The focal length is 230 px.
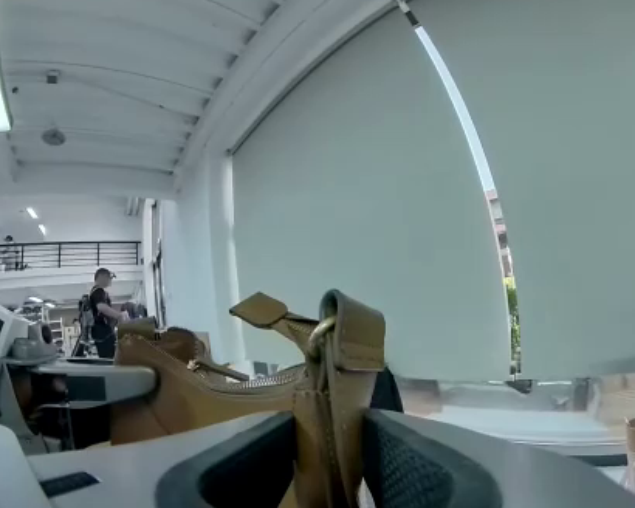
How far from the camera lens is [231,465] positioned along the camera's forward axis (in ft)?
0.18

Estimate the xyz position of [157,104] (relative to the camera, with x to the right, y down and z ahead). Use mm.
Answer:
(-1370, -1323, 1690)

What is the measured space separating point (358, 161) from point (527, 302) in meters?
0.91

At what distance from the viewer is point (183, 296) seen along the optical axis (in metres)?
2.38

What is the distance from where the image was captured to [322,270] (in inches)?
47.93

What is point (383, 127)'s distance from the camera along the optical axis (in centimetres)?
101.0

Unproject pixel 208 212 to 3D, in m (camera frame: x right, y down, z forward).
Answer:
(-0.903, -0.356, 1.883)

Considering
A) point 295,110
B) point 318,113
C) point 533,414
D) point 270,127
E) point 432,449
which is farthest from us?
point 270,127

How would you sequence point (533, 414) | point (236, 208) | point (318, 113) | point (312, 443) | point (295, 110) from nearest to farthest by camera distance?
point (312, 443) → point (533, 414) → point (318, 113) → point (295, 110) → point (236, 208)

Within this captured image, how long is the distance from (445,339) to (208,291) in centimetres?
175.8

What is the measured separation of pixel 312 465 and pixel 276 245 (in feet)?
4.78

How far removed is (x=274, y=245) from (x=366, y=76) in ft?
3.60

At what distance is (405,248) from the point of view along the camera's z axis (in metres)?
0.92

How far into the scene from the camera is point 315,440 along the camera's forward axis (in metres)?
0.08

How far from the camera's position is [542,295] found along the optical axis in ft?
1.74

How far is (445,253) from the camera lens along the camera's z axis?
0.80 metres

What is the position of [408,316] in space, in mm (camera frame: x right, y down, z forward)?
(370, 250, 884)

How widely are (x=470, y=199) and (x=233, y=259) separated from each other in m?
1.71

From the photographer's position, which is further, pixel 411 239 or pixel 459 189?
pixel 411 239

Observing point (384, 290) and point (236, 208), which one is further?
point (236, 208)

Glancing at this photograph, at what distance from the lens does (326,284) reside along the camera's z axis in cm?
119.8

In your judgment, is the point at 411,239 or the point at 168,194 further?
the point at 168,194

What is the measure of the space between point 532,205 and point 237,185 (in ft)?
6.38
